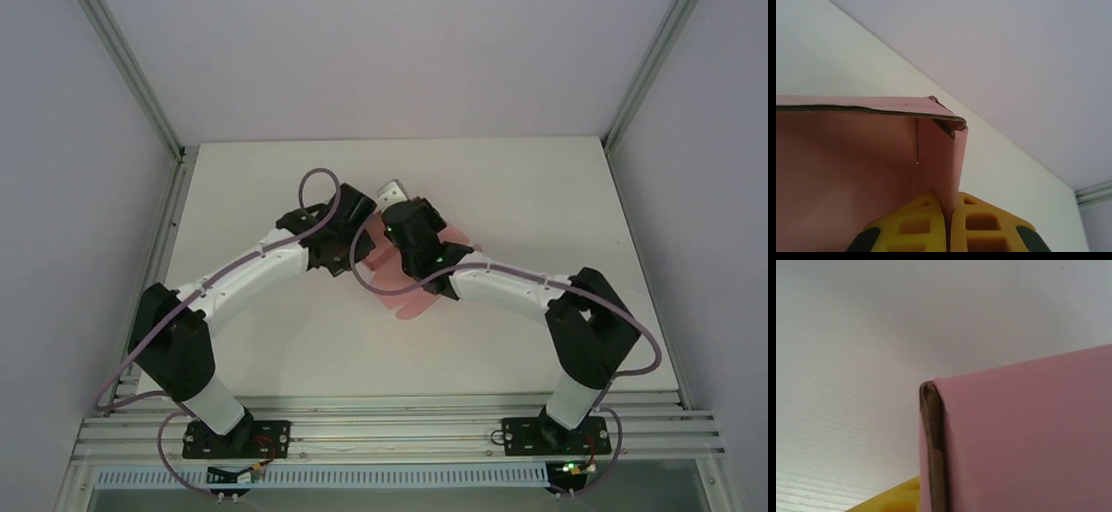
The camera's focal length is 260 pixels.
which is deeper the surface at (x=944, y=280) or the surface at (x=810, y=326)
The surface at (x=944, y=280).
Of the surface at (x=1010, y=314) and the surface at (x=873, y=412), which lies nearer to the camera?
The surface at (x=873, y=412).
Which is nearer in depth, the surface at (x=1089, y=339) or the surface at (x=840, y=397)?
The surface at (x=840, y=397).
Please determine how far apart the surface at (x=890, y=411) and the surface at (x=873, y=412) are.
Approx. 1.4 cm.
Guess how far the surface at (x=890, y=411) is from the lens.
Approx. 21.8 cm.
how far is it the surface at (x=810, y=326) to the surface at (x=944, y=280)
Approx. 11.7 cm.
